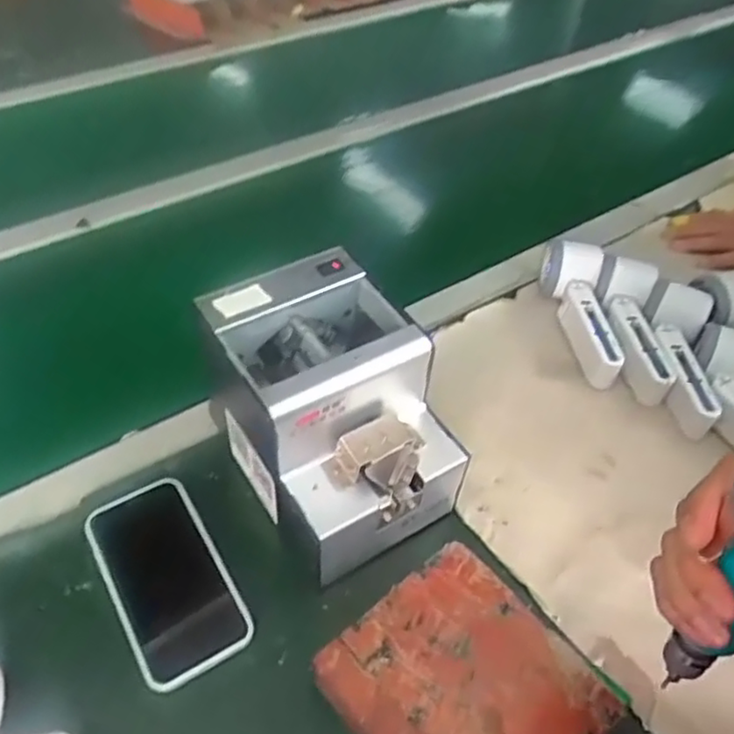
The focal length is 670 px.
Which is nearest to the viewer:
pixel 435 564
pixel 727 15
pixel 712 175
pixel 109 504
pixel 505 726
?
pixel 505 726

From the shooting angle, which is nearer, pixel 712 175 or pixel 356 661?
pixel 356 661

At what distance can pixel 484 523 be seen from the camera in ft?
1.690

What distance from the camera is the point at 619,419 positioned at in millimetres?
590

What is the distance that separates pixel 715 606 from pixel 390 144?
91.1 cm

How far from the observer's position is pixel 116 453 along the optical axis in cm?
54.8

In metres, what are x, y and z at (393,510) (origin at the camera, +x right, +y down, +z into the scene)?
(0.018, 0.096, 0.450)

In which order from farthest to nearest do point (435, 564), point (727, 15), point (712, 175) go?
point (727, 15) → point (712, 175) → point (435, 564)

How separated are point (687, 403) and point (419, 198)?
0.889m

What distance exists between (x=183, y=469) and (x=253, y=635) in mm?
145

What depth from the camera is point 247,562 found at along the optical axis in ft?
1.573

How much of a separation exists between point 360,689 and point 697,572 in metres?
0.203

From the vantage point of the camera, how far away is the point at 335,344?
520mm

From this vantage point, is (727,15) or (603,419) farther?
(727,15)

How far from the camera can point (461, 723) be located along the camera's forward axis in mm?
386

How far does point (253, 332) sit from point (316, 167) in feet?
2.136

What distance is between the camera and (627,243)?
77.0 cm

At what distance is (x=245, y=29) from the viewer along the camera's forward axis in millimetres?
1150

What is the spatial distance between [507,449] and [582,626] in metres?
0.152

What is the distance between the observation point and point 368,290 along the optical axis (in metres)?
0.479

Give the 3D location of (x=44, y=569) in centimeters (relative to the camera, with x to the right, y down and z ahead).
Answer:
(-22.5, 14.1, 46.6)

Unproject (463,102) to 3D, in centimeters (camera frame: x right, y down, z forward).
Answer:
(14.7, -40.2, 101.3)

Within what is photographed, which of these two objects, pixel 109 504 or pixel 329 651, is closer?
pixel 329 651
